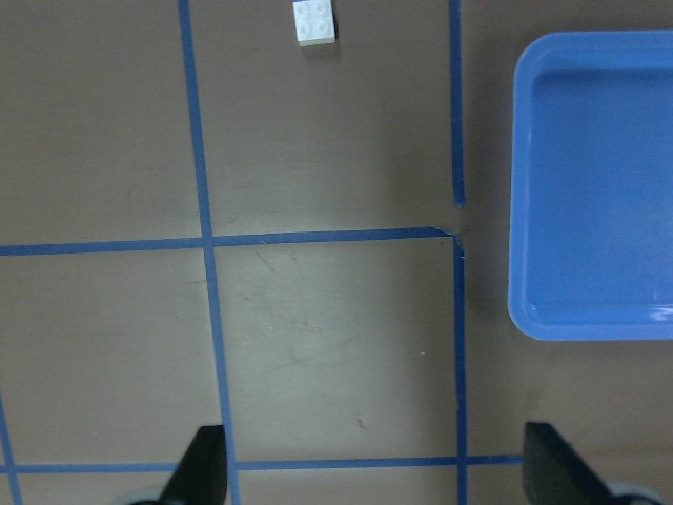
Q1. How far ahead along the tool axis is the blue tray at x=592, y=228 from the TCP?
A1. 30.8 cm

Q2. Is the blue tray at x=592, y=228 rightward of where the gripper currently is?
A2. Yep

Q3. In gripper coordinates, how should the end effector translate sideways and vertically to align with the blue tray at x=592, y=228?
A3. Right by 22.4 cm and up by 4.7 cm

